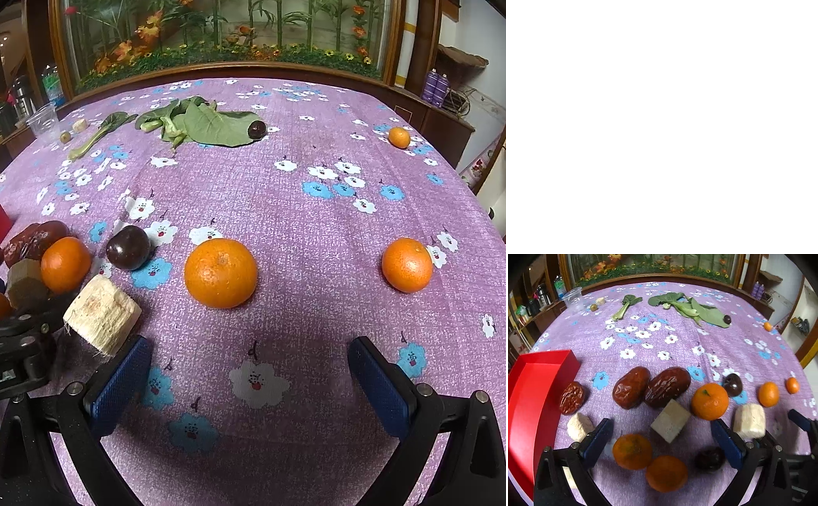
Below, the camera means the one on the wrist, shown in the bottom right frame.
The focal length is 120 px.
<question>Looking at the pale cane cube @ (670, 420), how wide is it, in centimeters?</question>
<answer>2.1 centimeters.</answer>
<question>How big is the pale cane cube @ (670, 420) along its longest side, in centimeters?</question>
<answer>3.0 centimeters.</answer>
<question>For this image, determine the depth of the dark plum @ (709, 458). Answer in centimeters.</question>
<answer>8.0 centimeters.</answer>
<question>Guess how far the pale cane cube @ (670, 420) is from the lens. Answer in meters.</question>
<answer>0.087 meters.</answer>
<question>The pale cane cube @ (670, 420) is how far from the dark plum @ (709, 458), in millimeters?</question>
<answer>48 millimeters.</answer>
